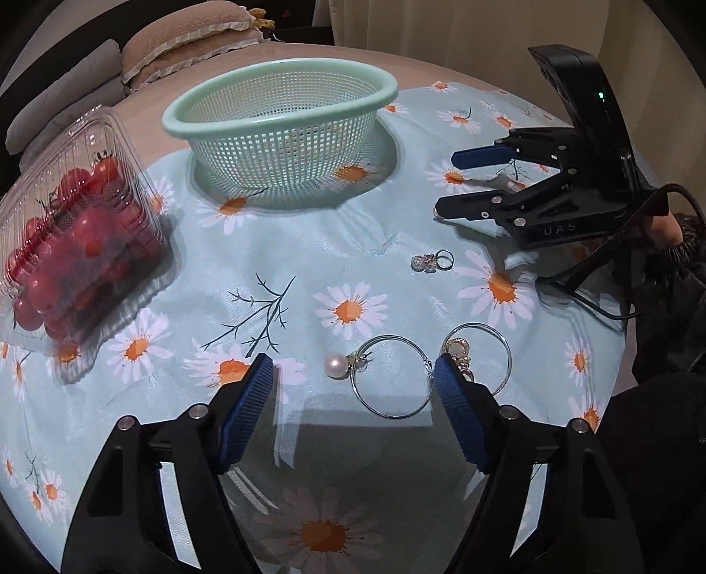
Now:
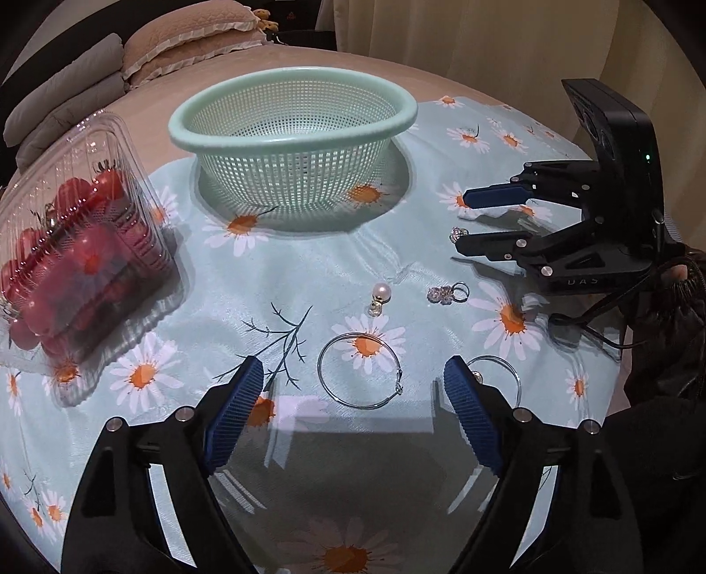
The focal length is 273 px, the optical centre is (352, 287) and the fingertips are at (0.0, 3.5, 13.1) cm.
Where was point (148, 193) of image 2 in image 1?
[146, 184]
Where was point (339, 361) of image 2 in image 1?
[318, 327]
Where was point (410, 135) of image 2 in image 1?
[399, 119]
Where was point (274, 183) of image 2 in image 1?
[264, 165]
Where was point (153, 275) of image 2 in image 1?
[149, 256]
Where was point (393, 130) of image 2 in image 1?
[373, 106]
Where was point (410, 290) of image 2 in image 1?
[394, 260]
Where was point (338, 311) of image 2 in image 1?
[320, 281]
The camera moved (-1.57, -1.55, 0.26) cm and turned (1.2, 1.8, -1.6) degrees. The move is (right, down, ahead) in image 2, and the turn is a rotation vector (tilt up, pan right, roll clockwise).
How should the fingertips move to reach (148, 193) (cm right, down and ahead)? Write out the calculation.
Match in image 1: (146, 184)
Lens distortion: too large to triangulate
Depth ≈ 19.5 cm
Right of the camera ≈ -19.5 cm
Down from the camera ≈ -9.0 cm
Offset = (right, down, depth) - fingertips = (-19.5, -9.0, 19.5) - (0.0, 3.5, 13.1) = (-19.5, -12.5, 6.4) cm
Between the fingers? no
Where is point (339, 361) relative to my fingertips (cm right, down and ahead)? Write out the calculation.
Match in image 1: (318, 327)
Lens distortion: small
Without the rotation = (318, 327) rotated by (-1.2, -1.8, 1.6) degrees = (308, 332)
Disparity in x = 308 - 339 = -31 px
Pixels from centre = 308 - 352 = -44 px
Depth = (focal length × move right - pixels from centre × move ahead) / disparity = (273 × (-1.57) - (-44) × 0.26) / (-31) = (-428.61 - (-11.44)) / (-31) = -417.17 / (-31) = 13.5 cm
Right of the camera ≈ -0.7 cm
Down from the camera ≈ 3.8 cm
Offset = (right, down, depth) - fingertips = (-0.7, 3.8, 13.5) - (0.0, 3.5, 13.1) = (-0.7, 0.3, 0.4) cm
Between the fingers? yes
